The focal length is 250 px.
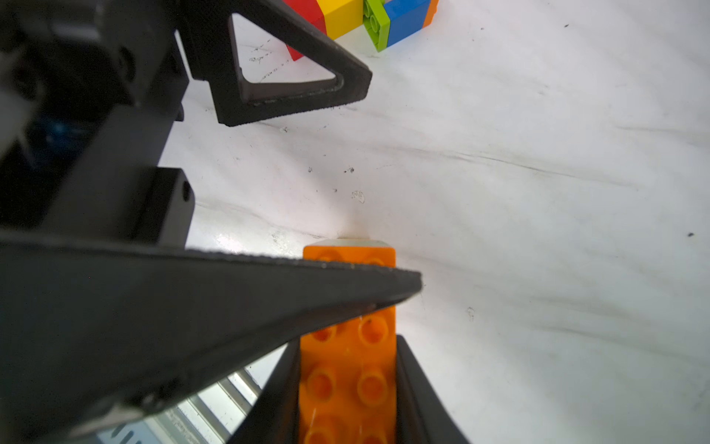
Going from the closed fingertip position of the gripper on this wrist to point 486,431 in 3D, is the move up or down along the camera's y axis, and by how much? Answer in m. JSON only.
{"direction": "down", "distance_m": 0.123}

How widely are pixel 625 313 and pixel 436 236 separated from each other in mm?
172

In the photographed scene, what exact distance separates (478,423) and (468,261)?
0.128m

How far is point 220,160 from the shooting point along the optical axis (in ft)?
0.779

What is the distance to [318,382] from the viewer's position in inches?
2.96

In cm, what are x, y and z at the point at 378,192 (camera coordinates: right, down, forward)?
(2.9, -1.8, 23.0)

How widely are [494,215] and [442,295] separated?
0.083 m

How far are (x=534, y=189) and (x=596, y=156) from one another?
6.4 cm

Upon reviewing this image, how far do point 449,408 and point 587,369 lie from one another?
123 millimetres

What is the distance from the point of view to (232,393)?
22.3 centimetres

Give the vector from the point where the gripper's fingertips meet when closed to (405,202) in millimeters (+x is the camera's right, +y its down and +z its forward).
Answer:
(53, -60, 133)

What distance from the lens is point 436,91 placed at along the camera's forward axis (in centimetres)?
23.5

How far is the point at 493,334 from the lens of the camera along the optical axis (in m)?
0.217

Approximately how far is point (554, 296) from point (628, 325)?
0.065 metres

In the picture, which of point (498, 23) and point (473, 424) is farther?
point (498, 23)

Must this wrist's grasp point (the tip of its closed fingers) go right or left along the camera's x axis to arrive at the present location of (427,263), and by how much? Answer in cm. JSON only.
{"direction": "right", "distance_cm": 7.2}

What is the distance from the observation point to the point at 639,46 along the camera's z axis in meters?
0.233

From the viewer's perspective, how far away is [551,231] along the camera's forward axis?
222 millimetres

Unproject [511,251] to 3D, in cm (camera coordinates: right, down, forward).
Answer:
(14.8, 3.2, 22.2)

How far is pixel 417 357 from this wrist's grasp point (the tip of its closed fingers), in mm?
153

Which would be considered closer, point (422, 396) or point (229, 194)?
point (422, 396)

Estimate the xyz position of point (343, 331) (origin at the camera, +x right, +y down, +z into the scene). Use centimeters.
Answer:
(-0.1, 3.5, 7.8)

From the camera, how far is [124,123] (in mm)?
66

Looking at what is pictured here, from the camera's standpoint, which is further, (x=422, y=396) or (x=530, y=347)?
(x=530, y=347)

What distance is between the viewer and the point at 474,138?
23.1 cm
